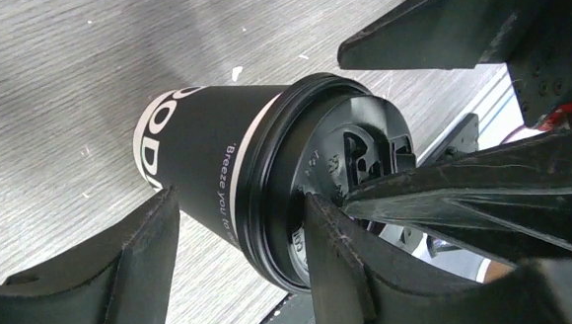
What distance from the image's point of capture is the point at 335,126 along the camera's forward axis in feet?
0.514

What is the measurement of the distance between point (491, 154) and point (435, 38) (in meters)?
0.077

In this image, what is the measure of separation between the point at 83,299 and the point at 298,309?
334mm

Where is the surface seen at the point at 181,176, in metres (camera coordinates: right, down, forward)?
(-0.045, 0.006, 0.180)

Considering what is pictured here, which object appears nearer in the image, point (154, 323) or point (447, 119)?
point (154, 323)

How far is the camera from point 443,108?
1.679ft

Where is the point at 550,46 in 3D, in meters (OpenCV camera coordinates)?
(0.102, -0.045, 0.173)

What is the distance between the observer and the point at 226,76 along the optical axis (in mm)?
261

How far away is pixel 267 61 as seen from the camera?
285 mm

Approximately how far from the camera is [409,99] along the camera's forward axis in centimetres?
44.5

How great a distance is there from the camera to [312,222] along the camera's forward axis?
0.127 metres

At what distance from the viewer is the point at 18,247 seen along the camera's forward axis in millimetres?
189

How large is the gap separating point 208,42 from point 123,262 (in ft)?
0.611

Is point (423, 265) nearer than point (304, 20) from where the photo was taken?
Yes

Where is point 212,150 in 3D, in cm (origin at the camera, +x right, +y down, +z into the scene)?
(-2.9, -0.4, 16.5)

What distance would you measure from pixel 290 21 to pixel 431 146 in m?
0.282

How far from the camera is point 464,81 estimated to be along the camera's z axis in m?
0.540

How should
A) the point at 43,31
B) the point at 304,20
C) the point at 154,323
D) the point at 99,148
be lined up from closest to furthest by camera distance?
the point at 154,323 → the point at 43,31 → the point at 99,148 → the point at 304,20

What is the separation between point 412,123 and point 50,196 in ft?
1.202

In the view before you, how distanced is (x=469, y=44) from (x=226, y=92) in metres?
0.110

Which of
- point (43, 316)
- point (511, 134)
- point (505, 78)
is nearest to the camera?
point (43, 316)

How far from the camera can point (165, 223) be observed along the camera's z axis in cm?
12.1

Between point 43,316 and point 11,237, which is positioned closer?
point 43,316
